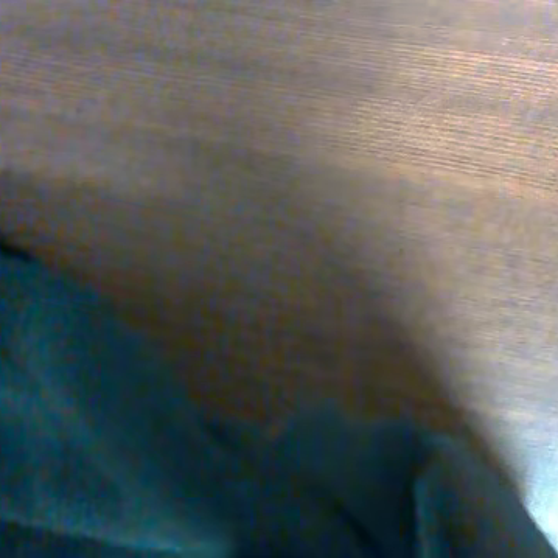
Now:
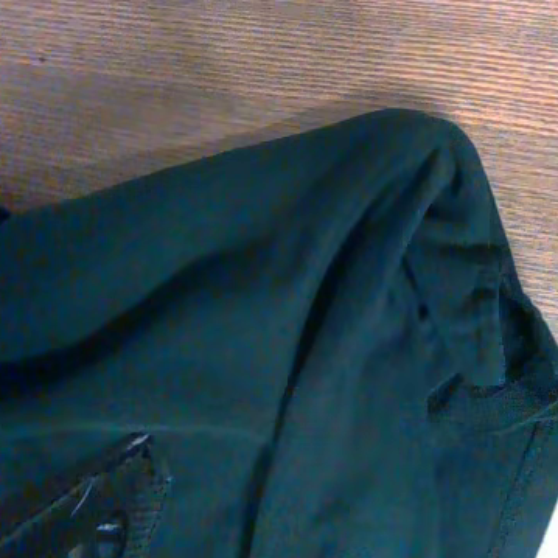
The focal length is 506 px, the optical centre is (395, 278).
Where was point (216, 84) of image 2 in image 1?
[242, 142]
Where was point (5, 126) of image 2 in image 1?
[38, 170]
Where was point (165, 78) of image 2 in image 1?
[194, 134]
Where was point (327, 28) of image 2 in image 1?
[349, 97]
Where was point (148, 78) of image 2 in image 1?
[178, 133]
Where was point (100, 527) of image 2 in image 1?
on the gripper
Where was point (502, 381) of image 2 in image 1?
moved
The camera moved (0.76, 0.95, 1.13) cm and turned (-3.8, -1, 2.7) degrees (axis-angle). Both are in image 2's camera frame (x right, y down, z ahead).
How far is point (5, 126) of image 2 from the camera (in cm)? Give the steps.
Match in image 1: (38, 170)
Lens distortion: small
With the camera's turn undone = (38, 170) rotated by (3.8, 1, -2.7) degrees = (40, 153)
Shift in x = 40 - 5 = 35 px
Pixels from centre = 40 - 395 = -355 px
Depth = (focal length * move right - pixels from centre * move ahead) / shift = (506 * 0.76 - (-355) * 1.13) / 35 = (384.56 - (-401.15)) / 35 = 785.71 / 35 = 22.4 cm
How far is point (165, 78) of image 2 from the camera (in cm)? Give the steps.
Match in image 1: (194, 134)
Lens distortion: small
With the camera's turn undone = (194, 134) rotated by (3.8, 1, -2.7) degrees = (193, 108)
Shift in y = 108 - 78 = 30 px
Pixels from centre = 108 - 278 = -170 px
Depth = (focal length * move down - pixels from centre * move ahead) / shift = (506 * 0.95 - (-170) * 1.13) / 30 = (480.7 - (-192.1)) / 30 = 672.8 / 30 = 22.4 cm
